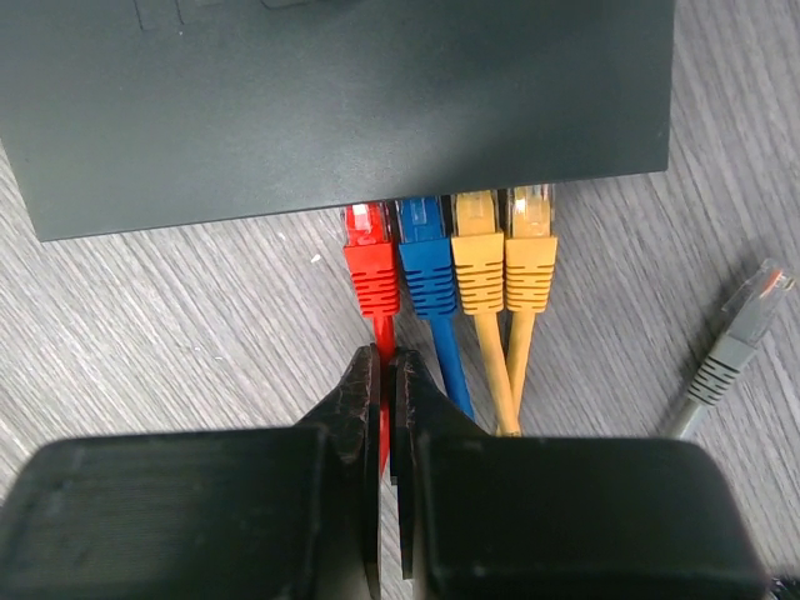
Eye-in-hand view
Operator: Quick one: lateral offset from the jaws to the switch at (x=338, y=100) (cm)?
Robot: left by 1.2 cm
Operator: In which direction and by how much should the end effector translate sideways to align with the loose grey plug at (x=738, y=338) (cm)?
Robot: right by 9.3 cm
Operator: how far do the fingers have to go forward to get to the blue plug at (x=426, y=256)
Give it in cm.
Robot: 0.8 cm
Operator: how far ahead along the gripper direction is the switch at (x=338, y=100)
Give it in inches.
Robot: 0.9 in
